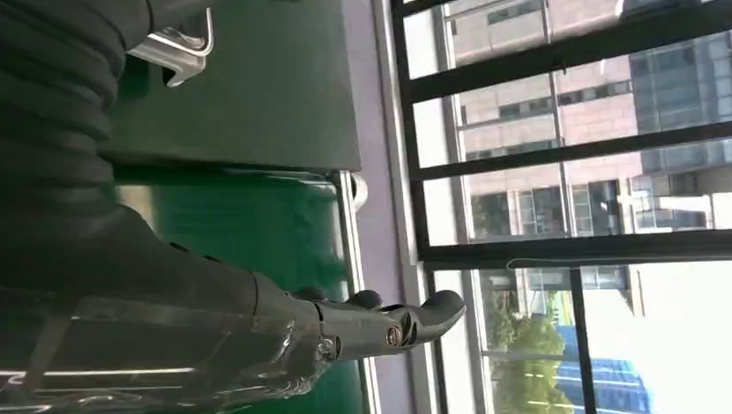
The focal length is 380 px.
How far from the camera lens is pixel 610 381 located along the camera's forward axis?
85.86 inches

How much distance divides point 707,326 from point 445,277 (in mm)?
1394

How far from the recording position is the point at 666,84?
194.7cm

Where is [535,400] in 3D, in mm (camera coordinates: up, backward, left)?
(-1176, -2291, -1030)

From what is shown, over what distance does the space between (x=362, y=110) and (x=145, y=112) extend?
71.57 inches

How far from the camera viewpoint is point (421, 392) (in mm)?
2168

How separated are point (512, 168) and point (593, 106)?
0.539 meters

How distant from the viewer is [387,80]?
2.340 meters

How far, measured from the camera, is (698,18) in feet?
6.018

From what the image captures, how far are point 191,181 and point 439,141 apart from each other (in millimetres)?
2179

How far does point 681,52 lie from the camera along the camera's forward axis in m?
1.913

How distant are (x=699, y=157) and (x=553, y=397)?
1543 mm

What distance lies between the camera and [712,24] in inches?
71.64

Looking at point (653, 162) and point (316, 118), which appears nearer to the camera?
point (316, 118)

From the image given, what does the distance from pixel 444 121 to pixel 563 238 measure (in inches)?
39.73

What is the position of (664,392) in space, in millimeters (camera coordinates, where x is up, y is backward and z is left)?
(-1026, -2075, -1648)

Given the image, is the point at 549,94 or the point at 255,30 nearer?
the point at 255,30

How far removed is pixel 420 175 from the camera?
2.493m

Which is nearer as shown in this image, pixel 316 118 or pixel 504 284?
pixel 316 118

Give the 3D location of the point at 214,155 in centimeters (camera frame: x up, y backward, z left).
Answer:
(5.5, -40.9, 16.1)

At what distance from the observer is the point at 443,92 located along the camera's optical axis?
2.394m
